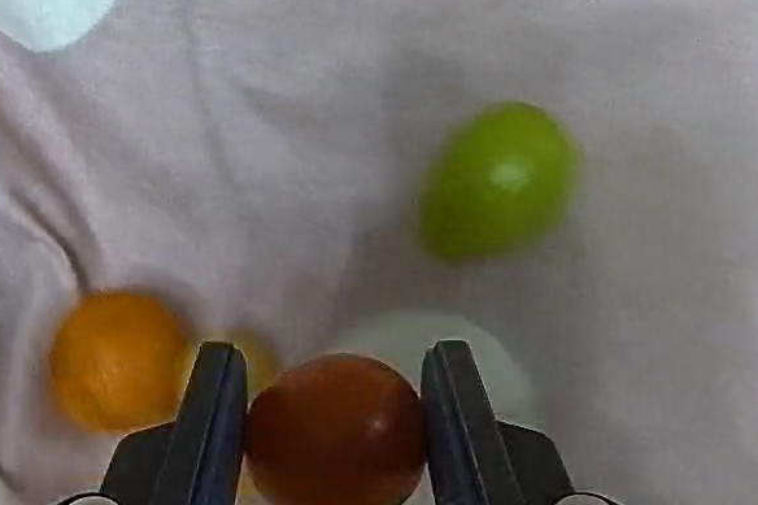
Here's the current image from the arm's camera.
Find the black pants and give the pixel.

I can't spot any black pants.

Locate the green fruit with one point.

(497, 182)

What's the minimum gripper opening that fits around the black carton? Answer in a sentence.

I can't answer that: there isn't a black carton in the photo.

